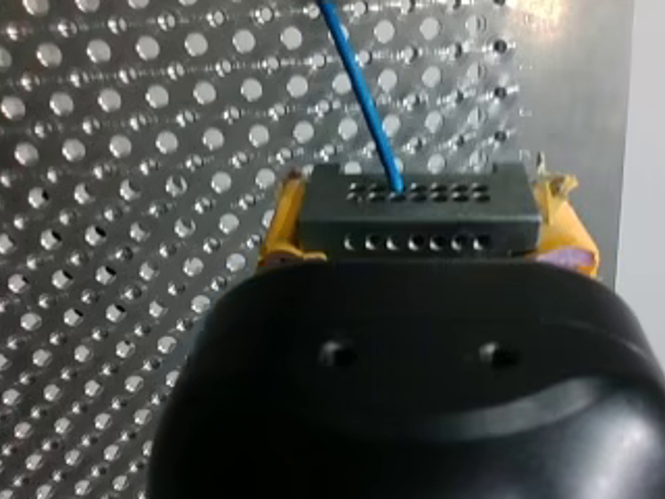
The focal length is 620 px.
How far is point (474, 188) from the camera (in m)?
0.12
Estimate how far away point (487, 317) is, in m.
0.07
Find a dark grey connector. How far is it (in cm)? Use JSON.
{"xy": [416, 213], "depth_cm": 11.0}
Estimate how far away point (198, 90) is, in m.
0.27
